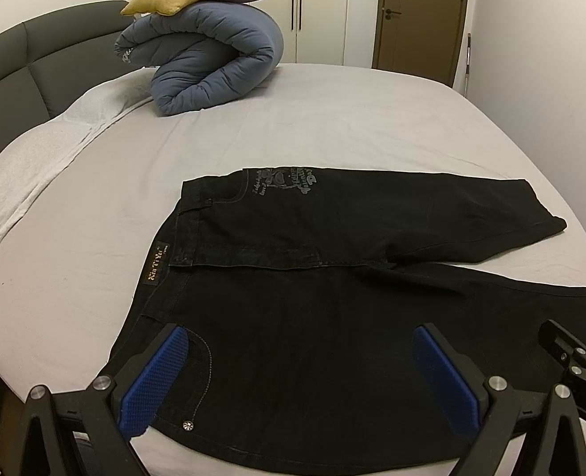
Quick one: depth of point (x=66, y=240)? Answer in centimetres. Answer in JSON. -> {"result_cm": 40.3}
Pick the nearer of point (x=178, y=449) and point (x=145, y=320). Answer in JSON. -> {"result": "point (x=178, y=449)"}
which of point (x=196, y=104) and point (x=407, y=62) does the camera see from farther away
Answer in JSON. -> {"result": "point (x=407, y=62)"}
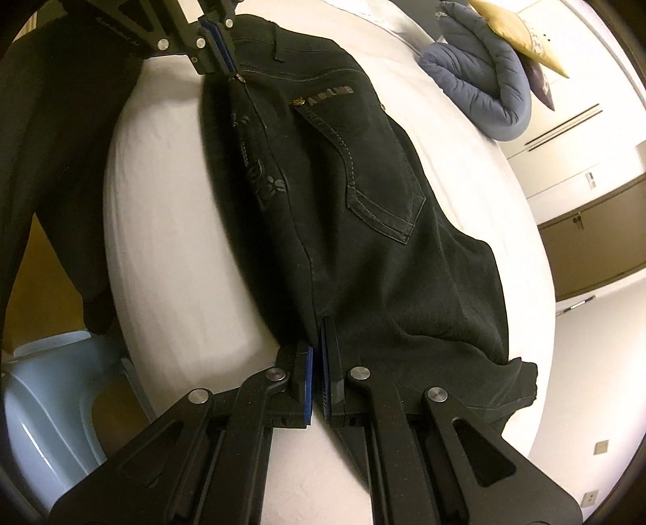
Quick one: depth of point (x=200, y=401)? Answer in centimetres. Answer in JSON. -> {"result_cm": 6.1}
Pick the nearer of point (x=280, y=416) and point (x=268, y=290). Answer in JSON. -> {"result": "point (x=280, y=416)"}
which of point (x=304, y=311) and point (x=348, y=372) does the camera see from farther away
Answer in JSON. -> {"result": "point (x=304, y=311)"}
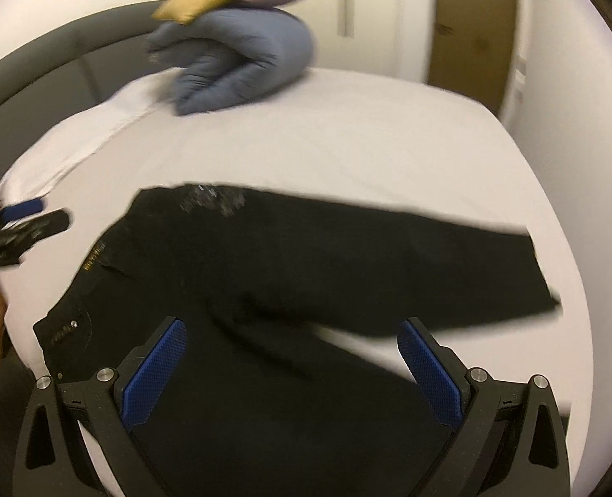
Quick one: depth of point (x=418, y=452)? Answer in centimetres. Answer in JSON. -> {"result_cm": 18.8}
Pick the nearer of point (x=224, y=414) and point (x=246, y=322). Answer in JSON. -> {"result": "point (x=224, y=414)"}
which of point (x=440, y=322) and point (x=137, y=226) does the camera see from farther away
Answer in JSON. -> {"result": "point (x=137, y=226)"}
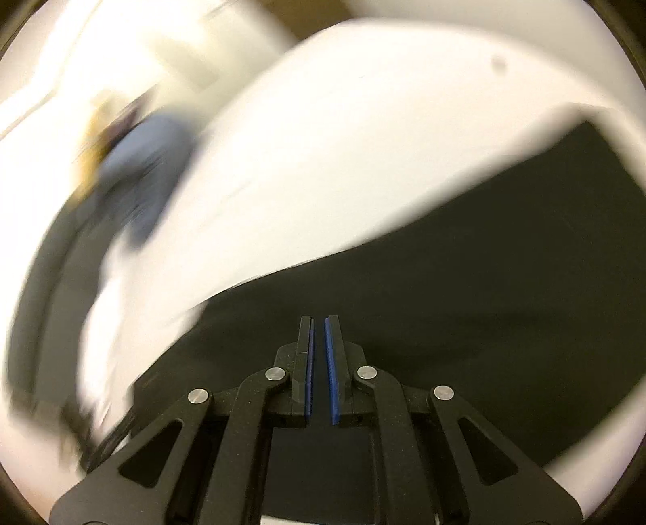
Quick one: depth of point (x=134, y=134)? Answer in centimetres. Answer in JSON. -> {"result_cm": 67.8}
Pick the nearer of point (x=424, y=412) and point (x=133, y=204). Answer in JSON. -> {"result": "point (x=424, y=412)"}
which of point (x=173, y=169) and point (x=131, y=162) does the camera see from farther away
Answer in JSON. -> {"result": "point (x=173, y=169)"}
